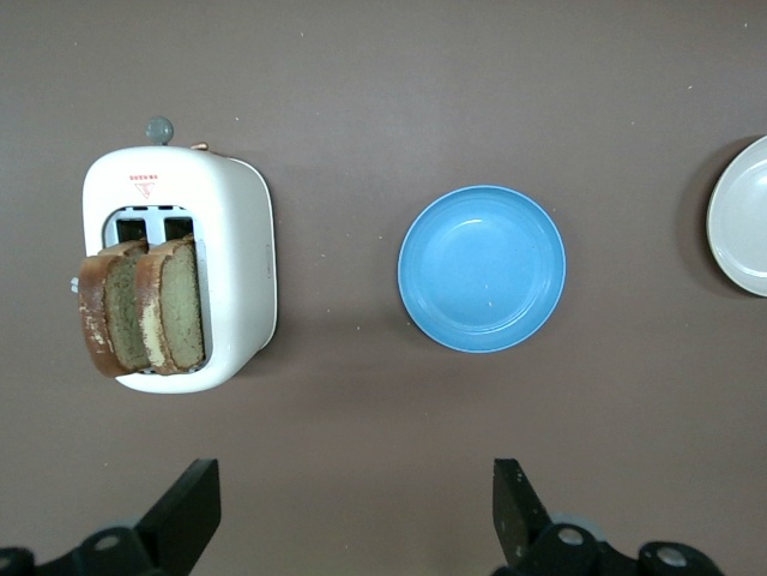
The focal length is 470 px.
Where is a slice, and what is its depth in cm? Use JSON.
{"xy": [108, 287], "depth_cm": 35.0}
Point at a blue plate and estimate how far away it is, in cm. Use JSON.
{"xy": [481, 273], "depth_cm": 56.4}
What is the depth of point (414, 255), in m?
0.553
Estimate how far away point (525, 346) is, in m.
0.586
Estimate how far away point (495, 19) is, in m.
0.523
